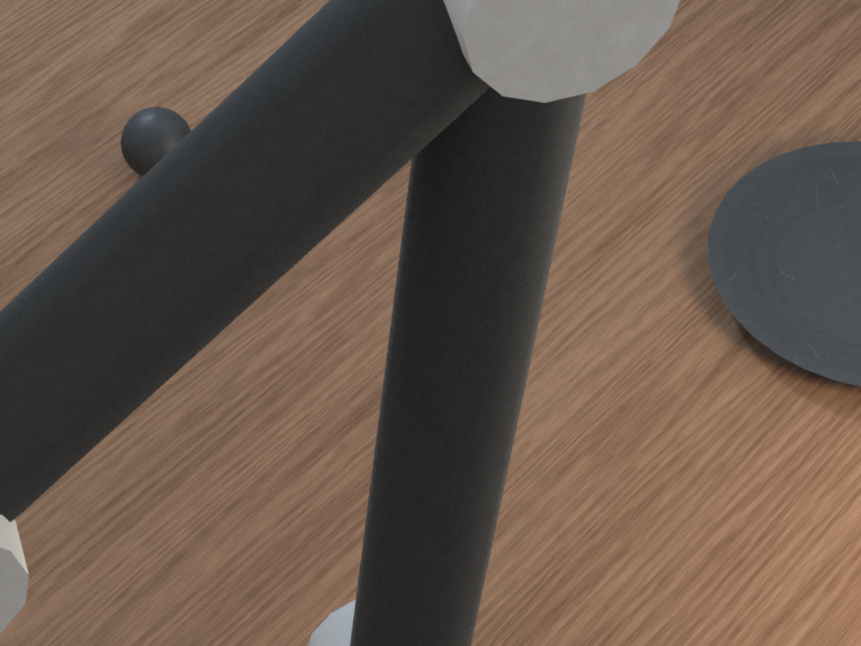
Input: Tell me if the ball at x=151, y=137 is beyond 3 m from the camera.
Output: No
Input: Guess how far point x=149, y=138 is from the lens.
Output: Point x=149, y=138 sits about 1.48 m away.
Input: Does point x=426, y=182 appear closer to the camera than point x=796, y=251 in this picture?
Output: Yes
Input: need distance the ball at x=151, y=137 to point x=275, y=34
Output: roughly 0.21 m
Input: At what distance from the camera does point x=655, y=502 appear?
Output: Maybe 1.31 m.
